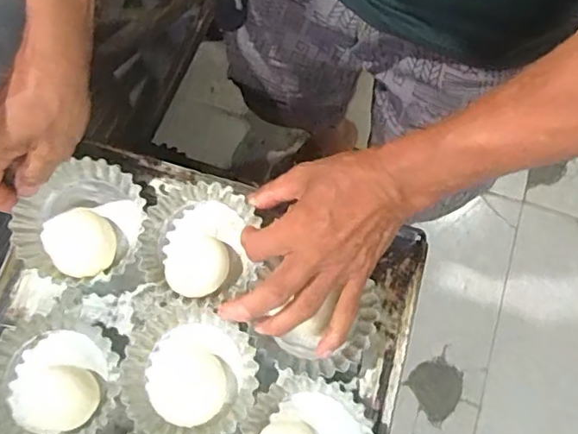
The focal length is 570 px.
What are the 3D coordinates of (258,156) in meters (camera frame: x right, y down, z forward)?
(-0.066, -0.131, 1.209)

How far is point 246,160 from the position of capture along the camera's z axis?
1.204 metres

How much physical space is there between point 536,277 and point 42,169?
1005 mm

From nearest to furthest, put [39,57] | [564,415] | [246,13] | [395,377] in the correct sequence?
[39,57] → [395,377] → [246,13] → [564,415]

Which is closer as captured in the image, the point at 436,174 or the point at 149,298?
the point at 436,174

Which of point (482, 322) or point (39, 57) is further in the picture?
point (482, 322)

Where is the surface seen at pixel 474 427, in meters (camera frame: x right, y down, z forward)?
(0.347, 0.390, 1.079)

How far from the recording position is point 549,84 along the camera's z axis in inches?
12.83

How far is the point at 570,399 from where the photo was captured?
108.6cm

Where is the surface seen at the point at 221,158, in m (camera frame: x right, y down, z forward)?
(-0.144, -0.126, 1.202)

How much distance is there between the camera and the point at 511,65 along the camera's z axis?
0.473 m

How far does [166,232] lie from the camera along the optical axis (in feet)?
1.577

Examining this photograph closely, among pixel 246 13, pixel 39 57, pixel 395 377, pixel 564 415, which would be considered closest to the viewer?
pixel 39 57

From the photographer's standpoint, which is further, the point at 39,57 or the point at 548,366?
the point at 548,366

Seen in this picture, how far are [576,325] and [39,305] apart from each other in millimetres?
1011

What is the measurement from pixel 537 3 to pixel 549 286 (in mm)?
847

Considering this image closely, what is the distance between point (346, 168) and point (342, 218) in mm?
37

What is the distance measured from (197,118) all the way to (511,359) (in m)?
0.799

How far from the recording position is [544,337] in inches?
43.86

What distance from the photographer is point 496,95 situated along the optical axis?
35.8 cm

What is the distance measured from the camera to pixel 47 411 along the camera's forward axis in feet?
1.468

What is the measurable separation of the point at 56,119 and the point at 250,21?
0.266 m

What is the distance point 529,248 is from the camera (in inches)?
45.59
